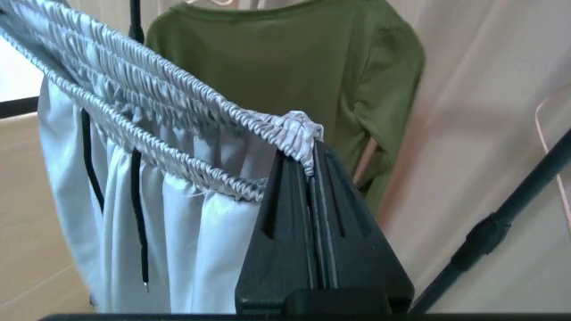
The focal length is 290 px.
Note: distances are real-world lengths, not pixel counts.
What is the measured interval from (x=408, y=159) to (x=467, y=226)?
0.603 feet

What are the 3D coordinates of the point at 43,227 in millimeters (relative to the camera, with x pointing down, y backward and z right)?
(221, -969, -817)

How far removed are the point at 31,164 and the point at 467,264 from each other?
59.31 inches

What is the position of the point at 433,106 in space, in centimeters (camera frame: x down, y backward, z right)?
(-10.2, -52.3, 27.0)

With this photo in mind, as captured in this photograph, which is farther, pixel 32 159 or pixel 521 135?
pixel 32 159

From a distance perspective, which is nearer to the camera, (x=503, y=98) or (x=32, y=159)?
(x=503, y=98)

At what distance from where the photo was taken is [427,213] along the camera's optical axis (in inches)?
24.32

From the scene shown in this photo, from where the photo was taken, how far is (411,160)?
589mm

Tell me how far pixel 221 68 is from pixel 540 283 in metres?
0.737

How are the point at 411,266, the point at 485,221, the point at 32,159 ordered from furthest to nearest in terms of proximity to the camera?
the point at 32,159
the point at 411,266
the point at 485,221

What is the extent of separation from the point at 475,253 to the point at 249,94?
415mm

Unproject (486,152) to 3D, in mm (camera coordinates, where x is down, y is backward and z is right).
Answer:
(-19, -511, 359)

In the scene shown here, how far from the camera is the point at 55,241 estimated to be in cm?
94.2

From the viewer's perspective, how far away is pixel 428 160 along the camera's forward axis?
57.2 centimetres

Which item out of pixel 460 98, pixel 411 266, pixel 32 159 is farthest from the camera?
pixel 32 159

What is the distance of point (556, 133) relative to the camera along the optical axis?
45.8cm

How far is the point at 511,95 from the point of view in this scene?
45.8cm

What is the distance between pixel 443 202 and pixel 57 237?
3.798 ft

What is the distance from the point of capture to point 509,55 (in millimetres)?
437

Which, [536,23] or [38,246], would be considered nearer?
[536,23]

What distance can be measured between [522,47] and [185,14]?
50.2 centimetres

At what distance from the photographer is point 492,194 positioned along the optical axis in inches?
21.29

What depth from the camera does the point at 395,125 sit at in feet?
1.851
